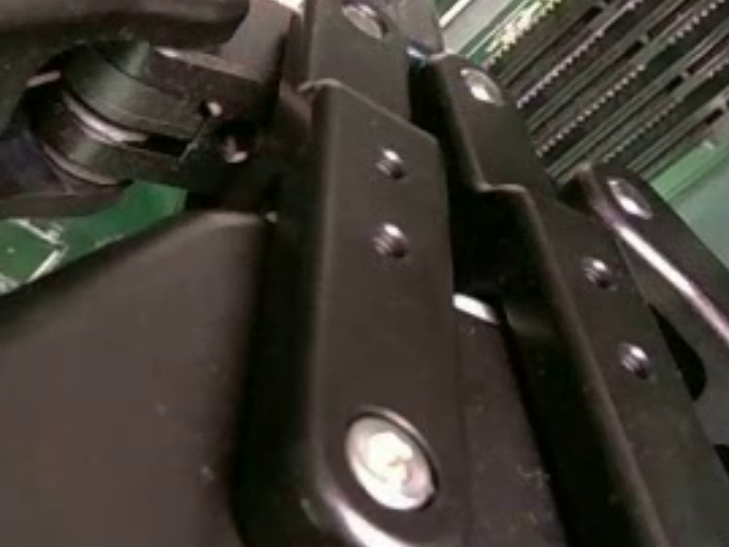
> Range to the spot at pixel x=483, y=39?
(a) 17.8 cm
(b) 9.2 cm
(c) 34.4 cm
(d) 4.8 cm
a
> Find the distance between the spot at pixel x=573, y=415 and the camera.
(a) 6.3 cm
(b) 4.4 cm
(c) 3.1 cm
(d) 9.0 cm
d
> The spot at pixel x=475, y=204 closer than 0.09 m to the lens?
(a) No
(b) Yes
a
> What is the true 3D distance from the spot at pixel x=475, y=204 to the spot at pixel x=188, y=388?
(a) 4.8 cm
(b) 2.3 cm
a
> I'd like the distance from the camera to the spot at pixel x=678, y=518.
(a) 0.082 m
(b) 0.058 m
a
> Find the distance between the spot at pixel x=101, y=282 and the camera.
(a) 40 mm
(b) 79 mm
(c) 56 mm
b
